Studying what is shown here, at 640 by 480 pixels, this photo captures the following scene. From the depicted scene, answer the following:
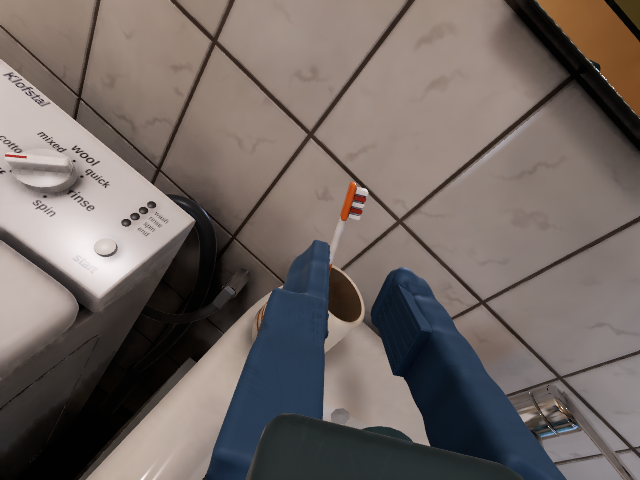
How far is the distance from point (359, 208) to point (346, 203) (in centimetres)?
1.2

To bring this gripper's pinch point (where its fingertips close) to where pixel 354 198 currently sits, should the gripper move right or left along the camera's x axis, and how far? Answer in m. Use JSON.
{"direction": "right", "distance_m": 0.024}

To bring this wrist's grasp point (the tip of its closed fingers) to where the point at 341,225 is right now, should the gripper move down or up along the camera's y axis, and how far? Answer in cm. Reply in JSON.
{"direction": "up", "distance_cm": 2.8}

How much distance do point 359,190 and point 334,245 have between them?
5.0cm

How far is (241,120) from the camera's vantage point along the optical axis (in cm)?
33.1

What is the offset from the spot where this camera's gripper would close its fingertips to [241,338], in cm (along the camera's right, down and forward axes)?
(-7.8, 7.9, 10.4)

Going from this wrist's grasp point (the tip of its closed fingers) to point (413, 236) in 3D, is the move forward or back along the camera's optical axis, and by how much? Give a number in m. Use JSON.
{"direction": "forward", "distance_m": 0.180}

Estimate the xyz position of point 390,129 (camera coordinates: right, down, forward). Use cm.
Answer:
(7.7, -12.1, 28.7)

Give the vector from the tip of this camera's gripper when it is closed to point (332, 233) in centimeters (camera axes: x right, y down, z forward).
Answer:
(1.5, -2.5, 20.9)

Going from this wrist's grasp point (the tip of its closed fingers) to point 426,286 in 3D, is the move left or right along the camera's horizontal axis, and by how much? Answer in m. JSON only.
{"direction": "right", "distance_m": 0.051}

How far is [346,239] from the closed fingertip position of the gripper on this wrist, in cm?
21.0

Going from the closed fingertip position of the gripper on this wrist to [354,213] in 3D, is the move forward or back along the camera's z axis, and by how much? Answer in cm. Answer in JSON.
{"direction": "forward", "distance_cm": 5.7}

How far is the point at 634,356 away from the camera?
1.019ft

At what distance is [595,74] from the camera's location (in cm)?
21.0

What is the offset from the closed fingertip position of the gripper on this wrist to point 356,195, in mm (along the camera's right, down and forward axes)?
(26, -50, 48)

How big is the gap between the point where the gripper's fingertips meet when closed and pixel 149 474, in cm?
16.5

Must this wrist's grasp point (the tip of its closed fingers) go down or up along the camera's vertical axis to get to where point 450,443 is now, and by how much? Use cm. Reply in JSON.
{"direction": "down", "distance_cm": 4.8}

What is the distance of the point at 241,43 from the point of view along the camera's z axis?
295 millimetres

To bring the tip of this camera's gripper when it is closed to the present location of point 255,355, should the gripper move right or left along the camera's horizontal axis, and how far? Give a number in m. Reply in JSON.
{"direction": "left", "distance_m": 0.018}

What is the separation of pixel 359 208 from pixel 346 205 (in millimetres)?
12
